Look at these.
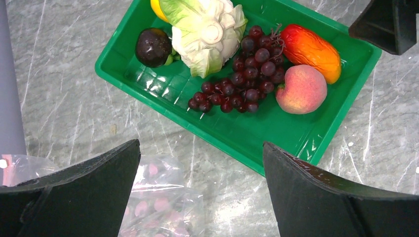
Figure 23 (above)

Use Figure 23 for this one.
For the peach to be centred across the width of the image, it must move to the left.
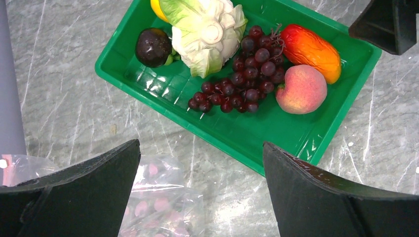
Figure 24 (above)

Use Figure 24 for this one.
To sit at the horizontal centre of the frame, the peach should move left.
